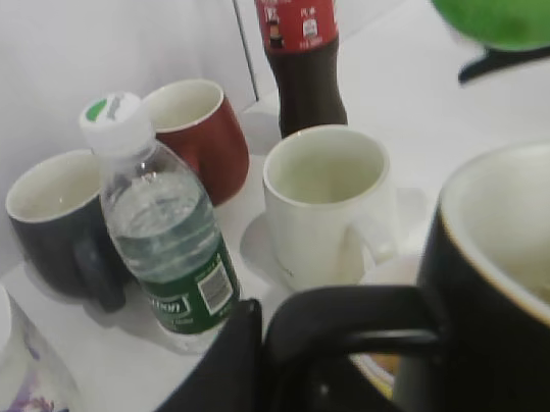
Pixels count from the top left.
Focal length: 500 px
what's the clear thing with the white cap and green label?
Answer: It's a plastic bottle with clear liquid in it, probably water.
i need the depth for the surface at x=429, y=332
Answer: About 0.082 metres
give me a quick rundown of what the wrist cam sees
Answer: Several mugs and a couple of drink bottles stand close together on a white surface. The mugs include white, dark and red ones, with a black gripper part blurred in the foreground. Something bright green is partly visible at the top right.
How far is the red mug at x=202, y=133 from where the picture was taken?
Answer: About 0.390 metres
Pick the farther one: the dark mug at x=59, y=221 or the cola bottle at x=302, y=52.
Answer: The cola bottle
